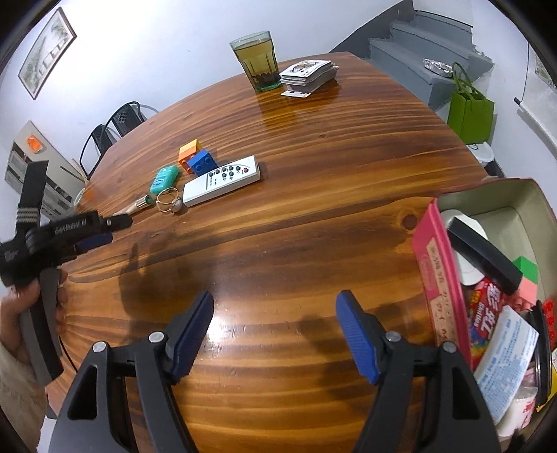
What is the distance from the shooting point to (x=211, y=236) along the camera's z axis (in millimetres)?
229

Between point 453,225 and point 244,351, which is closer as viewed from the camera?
point 453,225

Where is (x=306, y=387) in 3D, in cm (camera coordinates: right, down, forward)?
(2.4, 11.5, 13.5)

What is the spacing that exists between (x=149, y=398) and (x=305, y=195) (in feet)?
0.69

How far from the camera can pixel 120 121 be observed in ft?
4.84

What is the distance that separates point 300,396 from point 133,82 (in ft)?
7.69

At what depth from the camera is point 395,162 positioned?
207 millimetres

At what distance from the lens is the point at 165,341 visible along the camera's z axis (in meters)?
0.07

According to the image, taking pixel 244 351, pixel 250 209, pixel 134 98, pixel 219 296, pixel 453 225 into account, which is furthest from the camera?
pixel 134 98

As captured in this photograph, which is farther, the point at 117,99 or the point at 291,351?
the point at 117,99

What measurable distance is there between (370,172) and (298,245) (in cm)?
11.6

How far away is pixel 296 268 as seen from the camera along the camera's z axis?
185 millimetres

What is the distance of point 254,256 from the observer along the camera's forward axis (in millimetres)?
202

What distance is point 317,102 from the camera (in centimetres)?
30.7

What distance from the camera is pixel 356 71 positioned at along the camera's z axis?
0.35 meters

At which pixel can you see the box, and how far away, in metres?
(438,278), 0.114 metres

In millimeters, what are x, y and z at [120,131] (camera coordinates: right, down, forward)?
(-1560, -1081, 1544)

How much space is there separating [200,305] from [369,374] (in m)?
0.09
